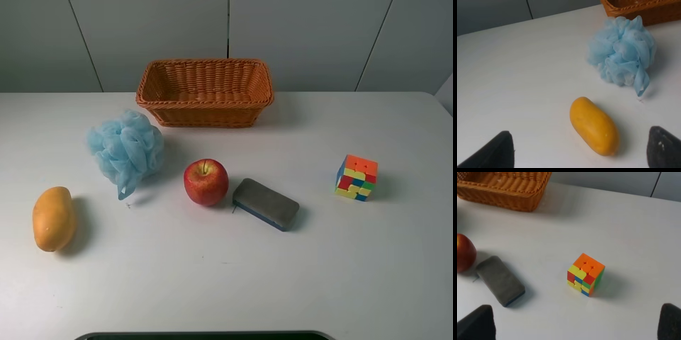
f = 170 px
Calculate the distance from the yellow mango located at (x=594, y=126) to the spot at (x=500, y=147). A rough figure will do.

23 cm

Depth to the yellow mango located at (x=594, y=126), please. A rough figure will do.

29 cm

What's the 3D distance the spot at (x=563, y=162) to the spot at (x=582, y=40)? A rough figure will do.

34 cm

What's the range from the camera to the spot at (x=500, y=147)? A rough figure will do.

8 cm

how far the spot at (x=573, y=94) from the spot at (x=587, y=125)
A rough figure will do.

12 cm

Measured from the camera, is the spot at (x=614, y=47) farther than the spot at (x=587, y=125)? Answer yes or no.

yes

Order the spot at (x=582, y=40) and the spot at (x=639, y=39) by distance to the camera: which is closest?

the spot at (x=639, y=39)

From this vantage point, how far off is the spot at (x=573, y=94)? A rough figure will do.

41 cm

